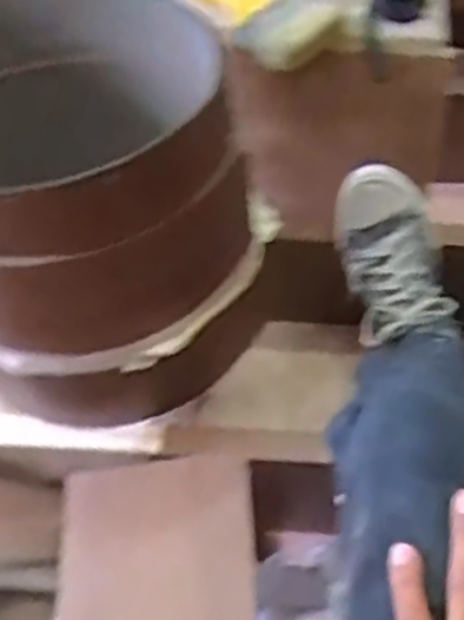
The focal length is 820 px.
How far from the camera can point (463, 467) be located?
45.9cm

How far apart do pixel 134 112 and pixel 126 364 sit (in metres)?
0.221

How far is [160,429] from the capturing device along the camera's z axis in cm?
81.2

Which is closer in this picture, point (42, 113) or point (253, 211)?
point (42, 113)

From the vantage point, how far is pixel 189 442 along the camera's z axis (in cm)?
79.9

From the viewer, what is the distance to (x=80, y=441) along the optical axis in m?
0.813

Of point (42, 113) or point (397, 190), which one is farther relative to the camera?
point (397, 190)

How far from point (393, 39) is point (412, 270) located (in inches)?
9.06

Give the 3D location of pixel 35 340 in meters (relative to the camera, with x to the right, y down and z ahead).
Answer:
(-0.163, 0.027, 0.708)

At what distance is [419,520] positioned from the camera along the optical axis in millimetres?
437

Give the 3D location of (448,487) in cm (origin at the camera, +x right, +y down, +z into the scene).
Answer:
(12.1, 9.9, 44.6)

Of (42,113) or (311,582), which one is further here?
(311,582)

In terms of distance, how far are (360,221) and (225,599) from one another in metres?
0.431

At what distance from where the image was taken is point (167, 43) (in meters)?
0.734

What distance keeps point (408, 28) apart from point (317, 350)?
36.9 cm

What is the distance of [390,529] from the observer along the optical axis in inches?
17.34

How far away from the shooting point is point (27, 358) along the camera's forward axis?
2.479ft

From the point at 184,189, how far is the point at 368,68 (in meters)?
0.328

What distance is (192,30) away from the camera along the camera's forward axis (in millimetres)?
721

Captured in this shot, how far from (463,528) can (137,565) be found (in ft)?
1.245

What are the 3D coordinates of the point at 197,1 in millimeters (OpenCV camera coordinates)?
(-34, -319, 931)
